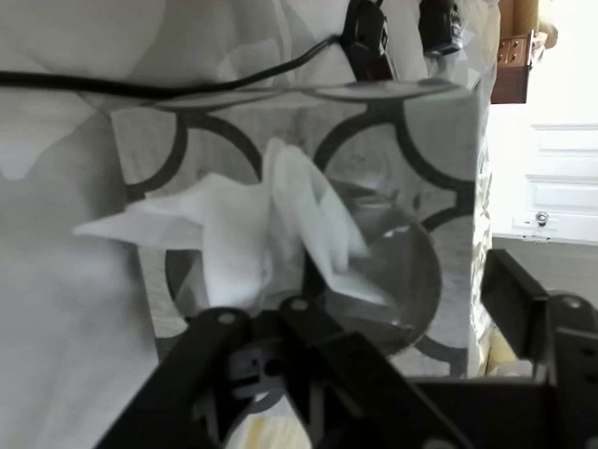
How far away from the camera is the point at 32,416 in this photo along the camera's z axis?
14.5cm

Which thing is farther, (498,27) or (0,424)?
(498,27)

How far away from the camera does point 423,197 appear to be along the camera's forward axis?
139 mm

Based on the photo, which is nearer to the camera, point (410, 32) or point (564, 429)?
point (564, 429)

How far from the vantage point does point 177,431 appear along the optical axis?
81 millimetres

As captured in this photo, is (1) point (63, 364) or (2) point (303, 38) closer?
(1) point (63, 364)

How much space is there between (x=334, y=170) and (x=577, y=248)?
2.051m

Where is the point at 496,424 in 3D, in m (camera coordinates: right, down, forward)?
(0.036, 0.037, 0.082)

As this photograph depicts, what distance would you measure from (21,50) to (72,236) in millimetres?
65

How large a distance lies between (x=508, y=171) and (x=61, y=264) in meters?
2.039

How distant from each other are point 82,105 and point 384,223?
11.4cm

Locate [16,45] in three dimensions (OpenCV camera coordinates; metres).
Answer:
(-0.095, -0.060, 0.159)

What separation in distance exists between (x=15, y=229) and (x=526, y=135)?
218.4cm

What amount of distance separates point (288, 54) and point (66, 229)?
161 mm

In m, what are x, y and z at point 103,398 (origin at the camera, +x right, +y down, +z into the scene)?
(-0.069, 0.062, 0.166)

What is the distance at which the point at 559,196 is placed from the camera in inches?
75.65

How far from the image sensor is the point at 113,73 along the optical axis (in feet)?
0.579

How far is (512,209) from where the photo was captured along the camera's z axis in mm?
1887

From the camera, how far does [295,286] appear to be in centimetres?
14.4

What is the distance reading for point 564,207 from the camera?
1.908m

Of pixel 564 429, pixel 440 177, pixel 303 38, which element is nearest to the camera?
pixel 564 429

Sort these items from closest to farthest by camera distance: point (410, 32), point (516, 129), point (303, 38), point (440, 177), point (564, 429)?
point (564, 429) → point (440, 177) → point (303, 38) → point (410, 32) → point (516, 129)

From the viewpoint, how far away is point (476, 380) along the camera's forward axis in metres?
0.094
